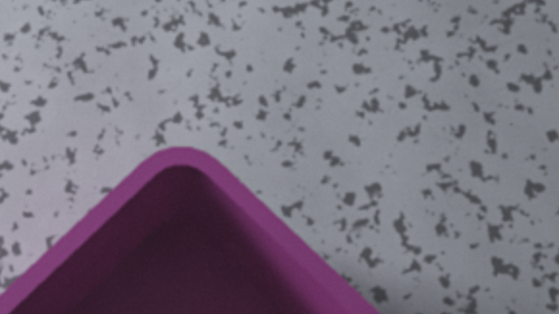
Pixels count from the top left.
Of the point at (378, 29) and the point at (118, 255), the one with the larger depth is the point at (378, 29).
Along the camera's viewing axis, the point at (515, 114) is 37cm out.
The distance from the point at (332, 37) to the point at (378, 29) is 2cm.
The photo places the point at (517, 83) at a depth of 38cm.
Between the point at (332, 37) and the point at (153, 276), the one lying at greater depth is the point at (332, 37).
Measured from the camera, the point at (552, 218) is 36cm away.
